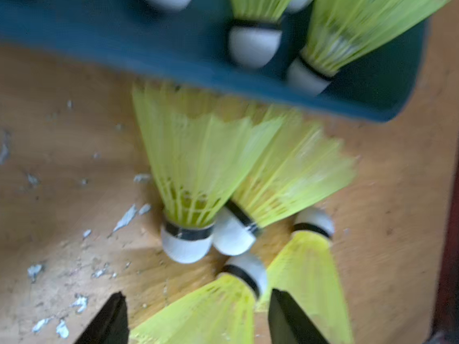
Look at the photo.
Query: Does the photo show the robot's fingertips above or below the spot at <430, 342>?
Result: above
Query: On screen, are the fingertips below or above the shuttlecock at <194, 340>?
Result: above
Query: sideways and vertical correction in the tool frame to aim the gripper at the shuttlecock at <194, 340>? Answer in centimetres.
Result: 0.1 cm right; 5.1 cm down
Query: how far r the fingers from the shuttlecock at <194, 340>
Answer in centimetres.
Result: roughly 5.4 cm
